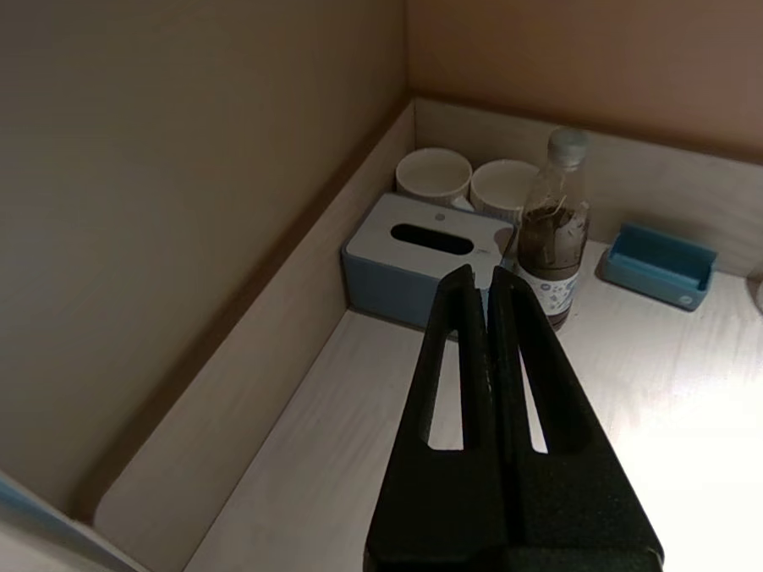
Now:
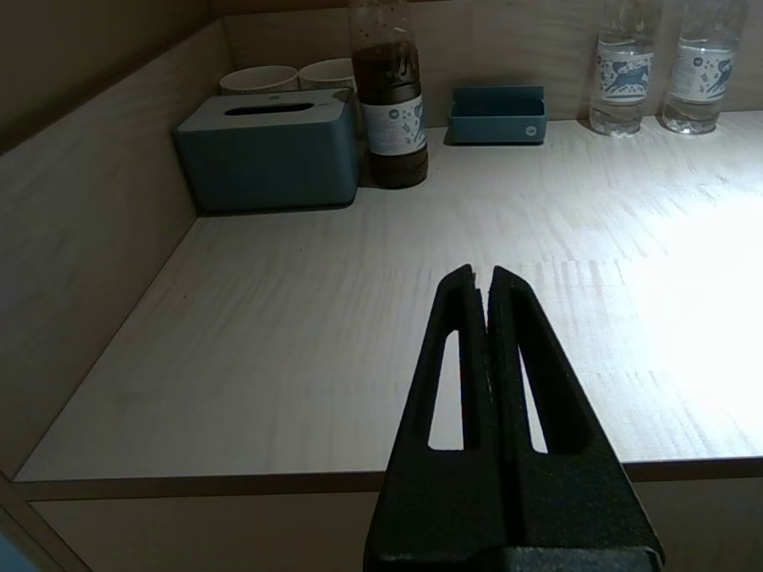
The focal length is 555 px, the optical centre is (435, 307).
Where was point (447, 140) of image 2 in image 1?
[597, 272]
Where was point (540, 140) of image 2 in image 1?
[692, 308]
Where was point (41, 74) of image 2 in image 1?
[242, 257]
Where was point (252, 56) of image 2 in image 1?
[435, 137]
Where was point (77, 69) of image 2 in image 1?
[272, 232]
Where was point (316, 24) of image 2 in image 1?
[505, 126]
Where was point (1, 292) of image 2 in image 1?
[183, 466]
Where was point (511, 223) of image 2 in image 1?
[620, 430]
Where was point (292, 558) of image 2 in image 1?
out of view
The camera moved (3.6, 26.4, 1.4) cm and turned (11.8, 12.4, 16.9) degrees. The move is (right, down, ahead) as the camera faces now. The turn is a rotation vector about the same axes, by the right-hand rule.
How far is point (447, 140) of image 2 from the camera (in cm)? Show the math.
Match in image 1: (597, 272)
Lens distortion: small
Corrected for the turn = (597, 272) rotated by (-11.8, -12.4, -16.9) degrees = (474, 358)
Shift in y = 358 - 140 = 218 px
Pixels from centre = 358 - 307 = 51 px
Depth = (focal length * move down - pixels from centre * move ahead) / shift = (555 * 26.4 - 51 * 1.4) / 218 = (14652 - 71.4) / 218 = 14580.6 / 218 = 66.9 cm
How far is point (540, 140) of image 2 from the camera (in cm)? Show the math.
Match in image 1: (692, 308)
Lens distortion: small
Corrected for the turn = (692, 308) rotated by (-11.8, -12.4, -16.9) degrees = (567, 365)
Shift in y = 365 - 140 = 225 px
Pixels from centre = 365 - 307 = 58 px
Depth = (focal length * move down - pixels from centre * move ahead) / shift = (555 * 26.4 - 58 * 1.4) / 225 = (14652 - 81.2) / 225 = 14570.8 / 225 = 64.8 cm
